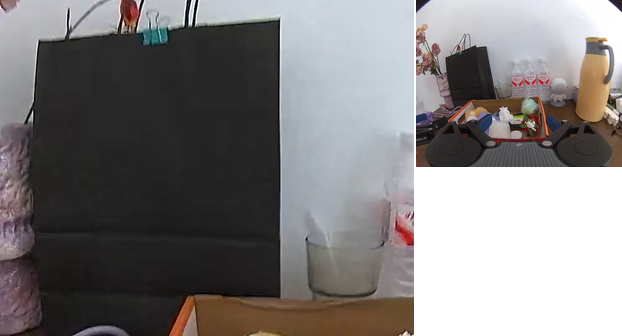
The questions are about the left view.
I'm trying to tell which is farther from the camera, pixel column 247, row 29 or pixel column 332, row 164. Return JSON. -> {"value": "pixel column 332, row 164"}
Which one is closer up, pixel column 71, row 333 or pixel column 22, row 15? Return JSON. -> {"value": "pixel column 71, row 333"}
distance from camera to pixel column 169, row 307? Give it in cm. Return JSON. -> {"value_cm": 43.6}
Guess how far pixel column 124, row 145 is from the lens. Give it in cm. Return JSON. -> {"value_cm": 43.7}
Let me know the depth of pixel column 153, row 294. Give it in cm. Return JSON. -> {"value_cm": 44.0}
